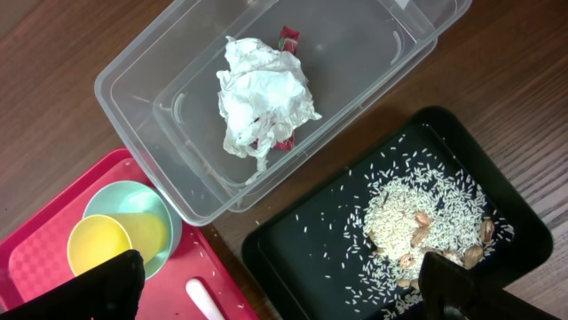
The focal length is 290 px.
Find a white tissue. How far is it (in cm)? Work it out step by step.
Location: (264, 94)
Endpoints: (223, 116), (306, 83)
Size in pixels = sqrt((306 - 223)**2 + (116 - 83)**2) = 89 px
Actual size ~ 10.0 cm
Distance = focal length * actual size / size in pixels = 290 * 10.0 / 89 = 32.6 cm
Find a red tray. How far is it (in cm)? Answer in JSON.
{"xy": [34, 267], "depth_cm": 40.2}
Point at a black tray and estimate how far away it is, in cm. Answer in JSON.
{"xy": [308, 296], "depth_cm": 34.5}
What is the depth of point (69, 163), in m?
0.403
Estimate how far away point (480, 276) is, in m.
0.310
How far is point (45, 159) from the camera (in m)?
0.409
